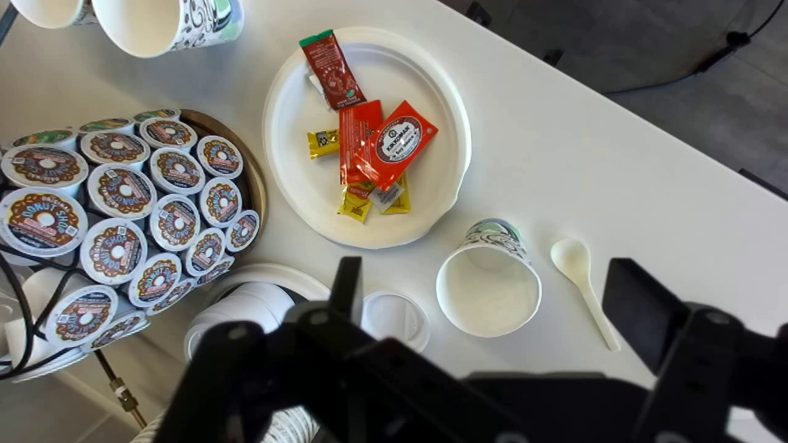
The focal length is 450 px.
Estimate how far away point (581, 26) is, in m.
1.151
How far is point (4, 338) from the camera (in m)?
0.315
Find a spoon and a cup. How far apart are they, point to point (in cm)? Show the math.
Spoon: at (567, 251), depth ~ 46.0 cm
Cup: at (151, 26), depth ~ 39.6 cm
Gap across the image ~ 43.8 cm
Depth gap = 46.0 - 39.6 = 6.4 cm
Straight-line distance = sqrt(gap across the image**2 + depth gap**2) = sqrt(43.8**2 + 6.4**2) = 44.3 cm
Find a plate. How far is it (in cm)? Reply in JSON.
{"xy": [398, 72], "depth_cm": 44.7}
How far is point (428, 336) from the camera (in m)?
0.533
